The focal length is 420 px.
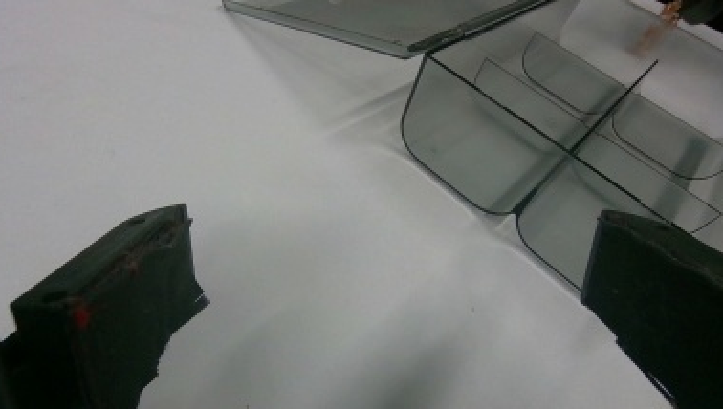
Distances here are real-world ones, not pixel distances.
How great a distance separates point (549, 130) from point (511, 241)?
0.086 metres

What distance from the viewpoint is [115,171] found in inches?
5.62

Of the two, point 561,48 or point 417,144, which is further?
point 561,48

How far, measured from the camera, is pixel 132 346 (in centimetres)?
6.5

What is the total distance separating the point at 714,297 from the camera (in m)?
0.064

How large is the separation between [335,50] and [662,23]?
191mm

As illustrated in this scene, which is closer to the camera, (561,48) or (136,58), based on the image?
(136,58)

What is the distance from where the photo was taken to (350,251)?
14.6 centimetres

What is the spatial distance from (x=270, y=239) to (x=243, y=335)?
0.034 m

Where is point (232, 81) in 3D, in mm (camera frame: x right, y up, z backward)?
(-59, 56, -188)

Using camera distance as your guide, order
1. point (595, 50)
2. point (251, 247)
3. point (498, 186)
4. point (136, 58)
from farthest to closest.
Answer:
point (595, 50) > point (136, 58) > point (498, 186) > point (251, 247)

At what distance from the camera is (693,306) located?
6.8cm

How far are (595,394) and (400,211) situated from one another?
0.291 ft

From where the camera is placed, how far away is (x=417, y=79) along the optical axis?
16.0 cm

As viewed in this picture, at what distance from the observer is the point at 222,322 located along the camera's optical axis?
0.119 meters

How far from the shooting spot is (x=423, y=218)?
0.535 feet

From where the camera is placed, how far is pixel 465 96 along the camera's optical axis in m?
0.150

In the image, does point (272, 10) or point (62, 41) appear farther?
point (272, 10)

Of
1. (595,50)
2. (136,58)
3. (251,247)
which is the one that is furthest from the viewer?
(595,50)

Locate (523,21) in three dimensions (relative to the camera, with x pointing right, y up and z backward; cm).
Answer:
(8.2, 9.3, -21.3)

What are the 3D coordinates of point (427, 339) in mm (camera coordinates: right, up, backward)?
(21, -43, -131)

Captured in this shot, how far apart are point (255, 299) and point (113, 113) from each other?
0.319 feet

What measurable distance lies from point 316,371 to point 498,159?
0.322 feet
